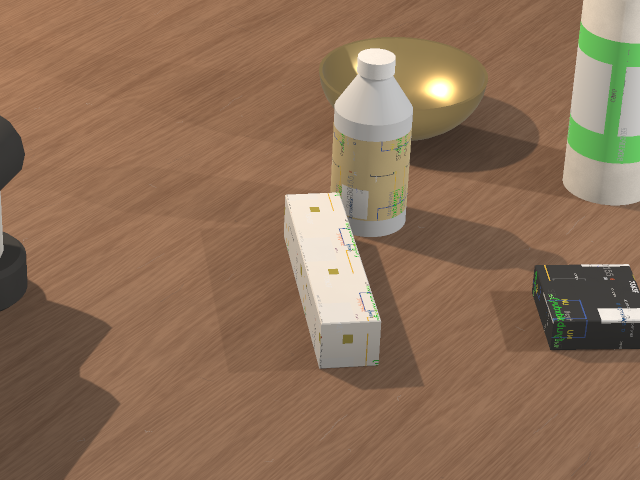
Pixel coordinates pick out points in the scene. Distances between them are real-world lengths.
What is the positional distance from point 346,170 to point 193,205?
0.141m

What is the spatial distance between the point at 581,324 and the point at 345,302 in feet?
0.579

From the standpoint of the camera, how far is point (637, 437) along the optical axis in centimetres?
138.2

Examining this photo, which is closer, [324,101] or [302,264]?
[302,264]

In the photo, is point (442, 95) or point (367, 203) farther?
point (442, 95)

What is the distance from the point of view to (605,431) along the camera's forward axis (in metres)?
1.386

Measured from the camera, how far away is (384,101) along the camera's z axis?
61.19 inches

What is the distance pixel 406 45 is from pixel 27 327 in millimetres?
518

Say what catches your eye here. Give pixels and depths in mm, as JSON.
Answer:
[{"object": "bottle", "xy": [372, 147], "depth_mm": 1562}, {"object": "box", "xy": [331, 281], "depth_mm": 1469}]

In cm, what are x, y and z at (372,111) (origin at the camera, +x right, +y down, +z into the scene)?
(4.1, -10.1, 155.3)

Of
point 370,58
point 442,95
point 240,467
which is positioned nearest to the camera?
point 240,467

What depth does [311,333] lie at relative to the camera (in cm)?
147.0

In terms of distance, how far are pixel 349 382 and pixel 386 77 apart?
26.4 centimetres

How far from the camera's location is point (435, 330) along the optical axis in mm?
1489

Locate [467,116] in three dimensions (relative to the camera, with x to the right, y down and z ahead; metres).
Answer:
(0.129, -0.108, 1.732)

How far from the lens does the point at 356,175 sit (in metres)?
1.578

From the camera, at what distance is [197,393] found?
1.407 meters

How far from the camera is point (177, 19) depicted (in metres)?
1.954
